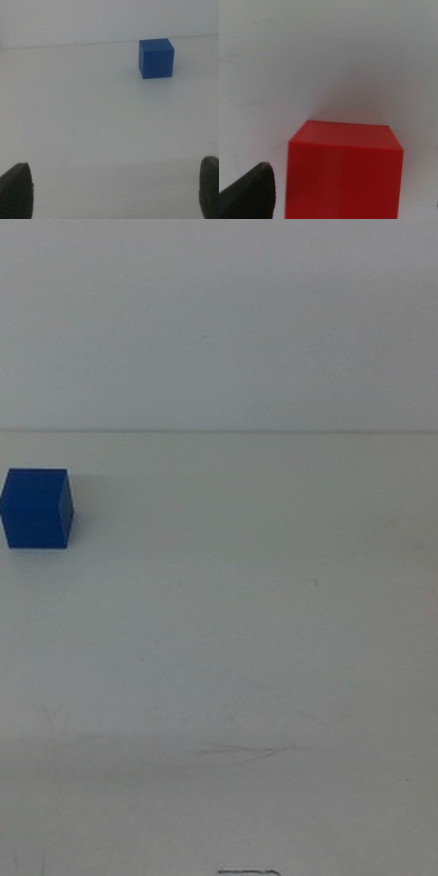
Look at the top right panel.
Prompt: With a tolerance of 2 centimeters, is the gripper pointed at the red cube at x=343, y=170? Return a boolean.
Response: True

